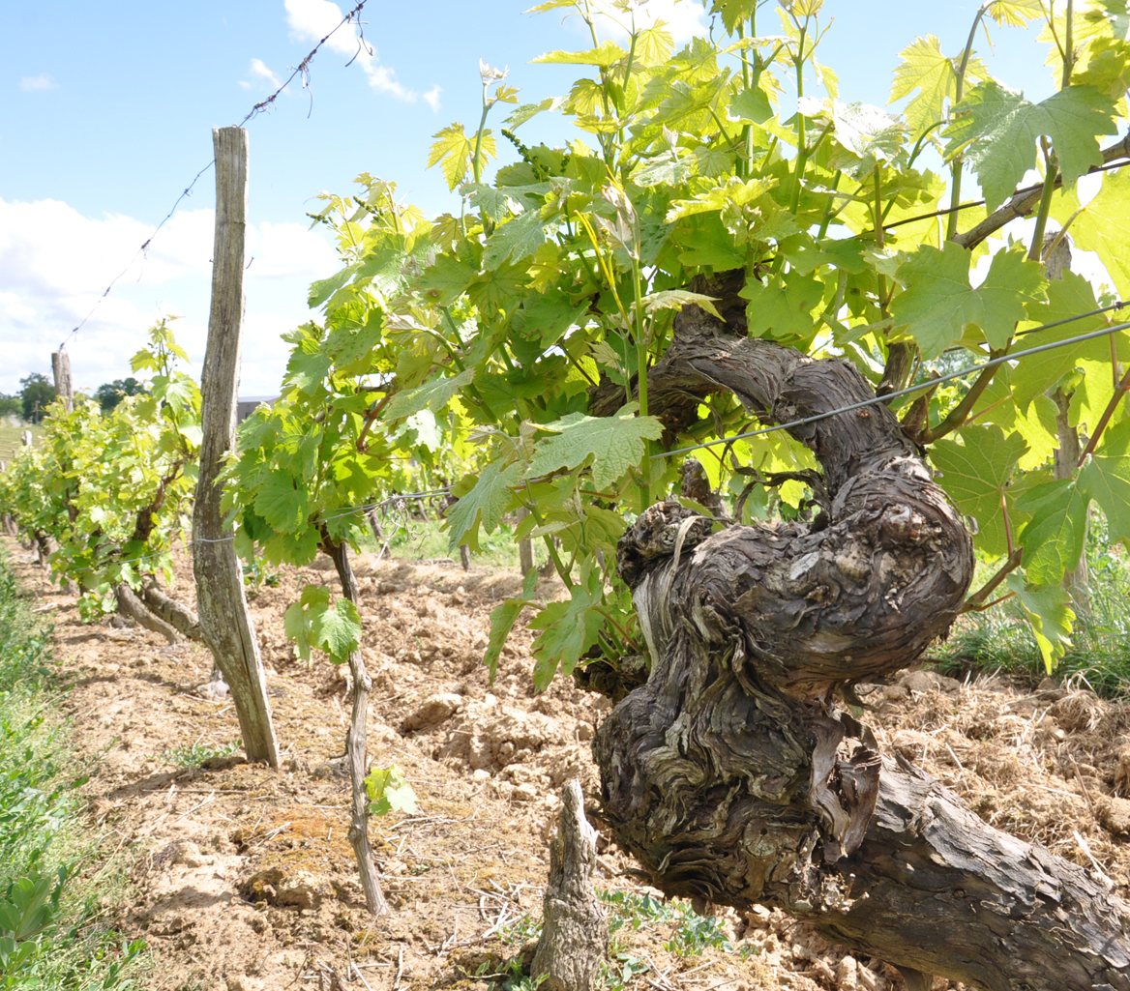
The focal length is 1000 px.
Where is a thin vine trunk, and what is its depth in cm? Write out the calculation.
Position in the image: (360, 746)
Edges: (342, 546), (373, 912)
Apparent size = √((373 − 342)² + (912 − 546)²) = 367 px
Physical size ≈ 56.9 cm
Depth = focal length × physical size / apparent size = 1000 × 56.9 / 367 = 155.0 cm
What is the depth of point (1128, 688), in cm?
199.0
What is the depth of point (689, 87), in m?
0.93
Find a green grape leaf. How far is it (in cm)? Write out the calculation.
Position in the image: (1018, 133)
Edges: (946, 147), (1114, 120)
Apparent size = √((1114 − 946)² + (147 − 120)²) = 170 px
Physical size ≈ 13.6 cm
Depth = focal length × physical size / apparent size = 1000 × 13.6 / 170 = 80.0 cm
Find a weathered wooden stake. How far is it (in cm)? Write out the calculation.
Position in the image: (215, 449)
Edges: (220, 128), (251, 760)
Apparent size = √((251 − 220)² + (760 − 128)²) = 633 px
Physical size ≈ 118.2 cm
Depth = focal length × physical size / apparent size = 1000 × 118.2 / 633 = 186.7 cm
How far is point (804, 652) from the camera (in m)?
0.82
